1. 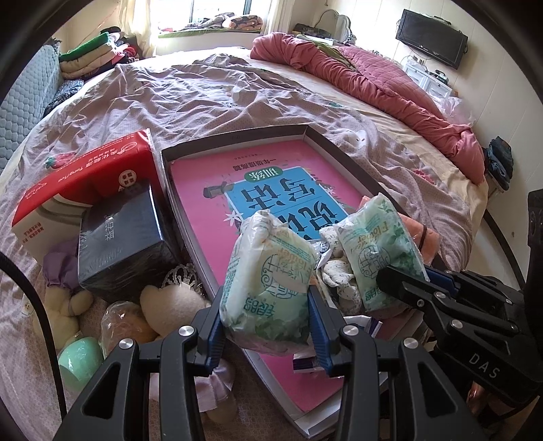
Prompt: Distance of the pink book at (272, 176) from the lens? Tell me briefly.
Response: The pink book at (272, 176) sits 24 cm from the camera.

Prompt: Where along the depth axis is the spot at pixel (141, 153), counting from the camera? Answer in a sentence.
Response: The spot at pixel (141, 153) is at a depth of 14 cm.

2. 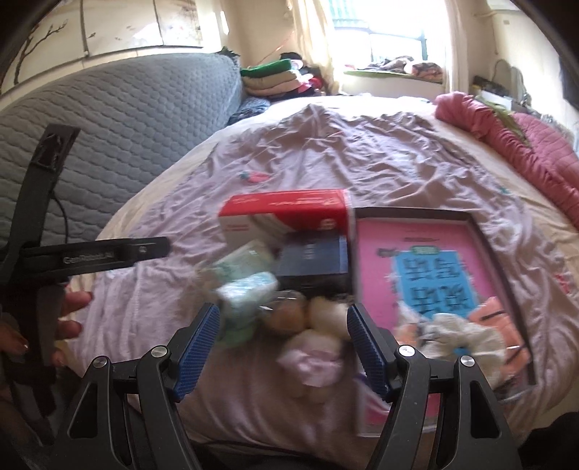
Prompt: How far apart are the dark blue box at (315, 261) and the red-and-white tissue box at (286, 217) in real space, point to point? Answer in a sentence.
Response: The dark blue box at (315, 261) and the red-and-white tissue box at (286, 217) sit about 7 cm from each other.

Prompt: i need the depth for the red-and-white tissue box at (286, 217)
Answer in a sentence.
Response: The range from the camera to the red-and-white tissue box at (286, 217) is 27 cm.

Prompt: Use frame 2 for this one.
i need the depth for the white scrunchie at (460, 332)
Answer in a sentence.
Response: The white scrunchie at (460, 332) has a depth from the camera of 15 cm.

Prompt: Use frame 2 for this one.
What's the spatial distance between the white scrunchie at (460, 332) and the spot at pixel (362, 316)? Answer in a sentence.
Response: The 3D distance between the white scrunchie at (460, 332) and the spot at pixel (362, 316) comes to 14 cm.

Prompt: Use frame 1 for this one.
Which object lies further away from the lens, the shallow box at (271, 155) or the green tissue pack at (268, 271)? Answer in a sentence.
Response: Between the shallow box at (271, 155) and the green tissue pack at (268, 271), the object deeper in the scene is the shallow box.

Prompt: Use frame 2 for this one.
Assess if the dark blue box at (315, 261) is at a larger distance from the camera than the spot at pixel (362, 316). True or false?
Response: true

